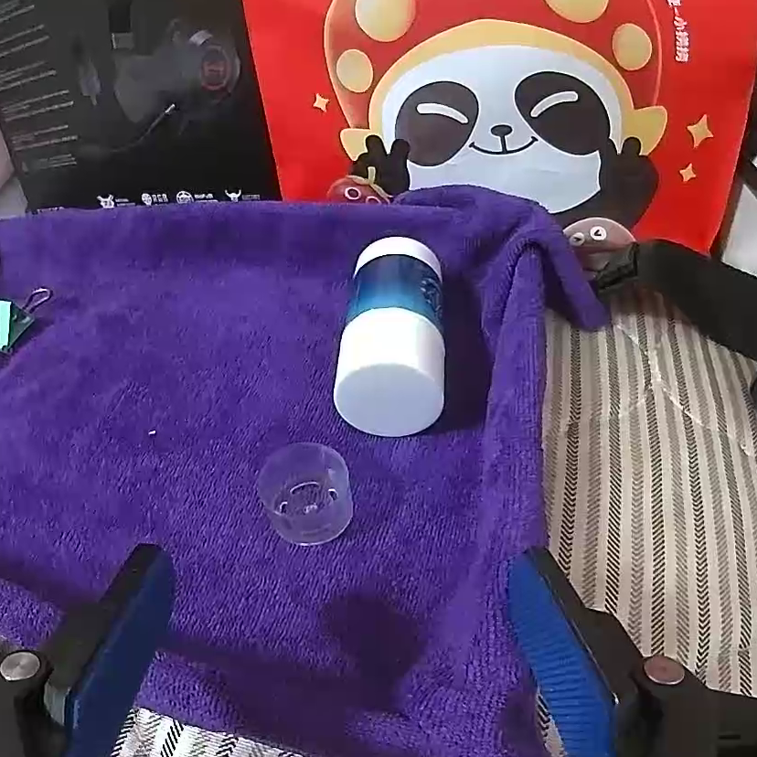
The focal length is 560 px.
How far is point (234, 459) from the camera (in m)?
0.192
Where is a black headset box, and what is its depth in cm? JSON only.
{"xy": [121, 80], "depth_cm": 26.1}
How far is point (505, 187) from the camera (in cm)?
23.1
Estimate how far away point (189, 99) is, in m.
0.263
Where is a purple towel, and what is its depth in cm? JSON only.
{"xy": [183, 464], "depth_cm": 19.3}
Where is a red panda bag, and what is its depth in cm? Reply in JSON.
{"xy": [497, 15], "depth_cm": 17.8}
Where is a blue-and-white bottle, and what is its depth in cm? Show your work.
Pixel: (392, 352)
Endpoints: (341, 337), (443, 337)
Span in the image = 443 − 341 = 102 px
Actual span ≈ 3.3 cm
Depth = focal length × actual span ÷ span in the image = 560 × 3.3 ÷ 102 = 18.1 cm
